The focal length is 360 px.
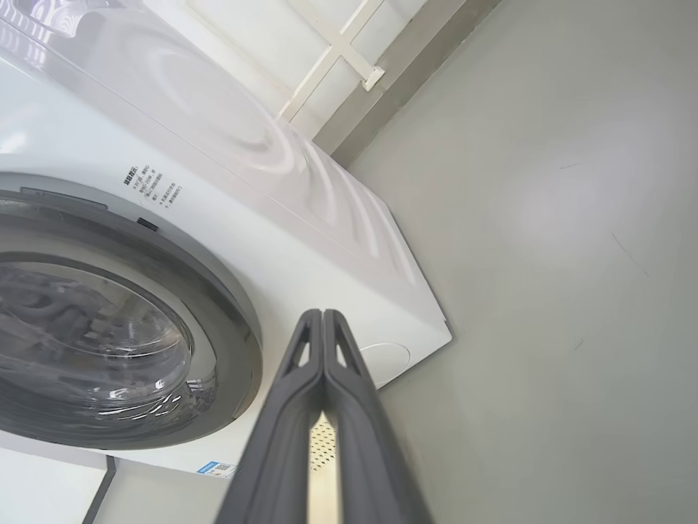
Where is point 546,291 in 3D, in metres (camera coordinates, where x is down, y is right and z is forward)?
(0.038, 0.254, 0.484)

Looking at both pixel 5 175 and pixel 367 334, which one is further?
pixel 367 334

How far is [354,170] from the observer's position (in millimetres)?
1099

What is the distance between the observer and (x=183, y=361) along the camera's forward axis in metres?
0.43

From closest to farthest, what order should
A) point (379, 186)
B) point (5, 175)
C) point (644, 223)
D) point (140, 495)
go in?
point (5, 175), point (644, 223), point (379, 186), point (140, 495)

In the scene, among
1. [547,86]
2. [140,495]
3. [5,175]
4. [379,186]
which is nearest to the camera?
[5,175]

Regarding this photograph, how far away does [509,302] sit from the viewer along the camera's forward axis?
1.691 ft

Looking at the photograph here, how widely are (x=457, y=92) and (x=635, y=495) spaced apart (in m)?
0.83

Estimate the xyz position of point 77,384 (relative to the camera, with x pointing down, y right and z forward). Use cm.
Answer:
(18.0, -39.5, 47.4)

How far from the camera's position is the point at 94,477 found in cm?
138.4

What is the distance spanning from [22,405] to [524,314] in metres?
0.72

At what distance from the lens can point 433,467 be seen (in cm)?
47.9

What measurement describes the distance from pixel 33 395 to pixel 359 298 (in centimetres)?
49.8

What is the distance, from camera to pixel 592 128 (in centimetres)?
55.0

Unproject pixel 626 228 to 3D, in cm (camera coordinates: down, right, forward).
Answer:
(-4.0, 32.9, 44.8)

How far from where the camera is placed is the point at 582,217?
496 mm

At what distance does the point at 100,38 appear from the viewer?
13.11 inches

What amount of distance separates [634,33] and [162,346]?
83.2cm

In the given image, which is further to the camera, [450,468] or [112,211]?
[450,468]

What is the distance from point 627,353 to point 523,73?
58.7 cm

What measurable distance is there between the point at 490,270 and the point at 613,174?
197 mm

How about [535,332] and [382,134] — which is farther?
[382,134]

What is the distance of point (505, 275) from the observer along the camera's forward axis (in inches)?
21.33
